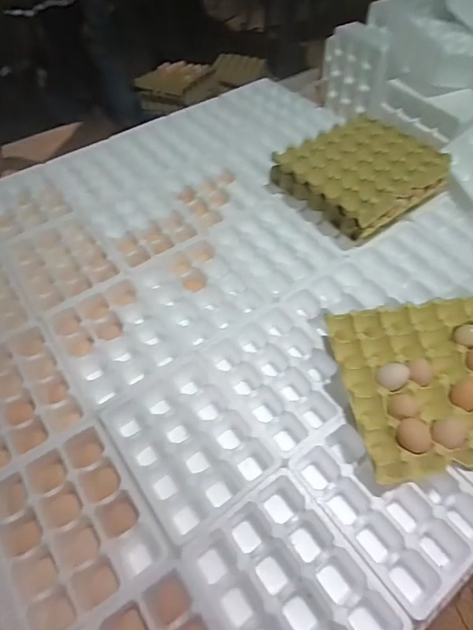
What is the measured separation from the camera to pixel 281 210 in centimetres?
93.2

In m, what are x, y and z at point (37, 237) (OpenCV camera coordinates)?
(-0.451, -0.174, 0.939)

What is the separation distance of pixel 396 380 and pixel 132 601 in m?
0.472

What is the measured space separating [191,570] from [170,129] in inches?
43.32

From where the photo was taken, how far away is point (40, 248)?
907 mm

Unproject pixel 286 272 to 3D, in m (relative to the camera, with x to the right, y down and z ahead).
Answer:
(0.103, -0.086, 0.826)

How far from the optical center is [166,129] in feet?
3.876

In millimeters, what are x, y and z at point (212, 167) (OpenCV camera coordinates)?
(-60, -376, 1046)

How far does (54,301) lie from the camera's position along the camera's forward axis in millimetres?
804

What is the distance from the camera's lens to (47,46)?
1.917 meters

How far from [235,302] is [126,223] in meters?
0.342

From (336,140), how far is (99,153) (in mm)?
631

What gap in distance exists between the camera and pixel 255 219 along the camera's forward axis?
92.2 centimetres

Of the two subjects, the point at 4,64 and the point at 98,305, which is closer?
the point at 98,305

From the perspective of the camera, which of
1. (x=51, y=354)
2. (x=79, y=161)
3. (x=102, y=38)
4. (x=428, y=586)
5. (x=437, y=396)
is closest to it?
(x=428, y=586)

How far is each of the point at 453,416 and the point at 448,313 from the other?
193 mm

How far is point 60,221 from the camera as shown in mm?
970

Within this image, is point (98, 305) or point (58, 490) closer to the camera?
point (58, 490)

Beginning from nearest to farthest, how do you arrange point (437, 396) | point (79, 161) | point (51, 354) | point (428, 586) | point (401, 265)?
1. point (428, 586)
2. point (437, 396)
3. point (51, 354)
4. point (401, 265)
5. point (79, 161)

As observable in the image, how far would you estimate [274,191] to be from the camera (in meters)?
0.969

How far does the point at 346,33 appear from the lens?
3.775ft

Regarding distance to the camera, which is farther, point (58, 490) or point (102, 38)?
point (102, 38)

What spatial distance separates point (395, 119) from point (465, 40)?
0.238 m
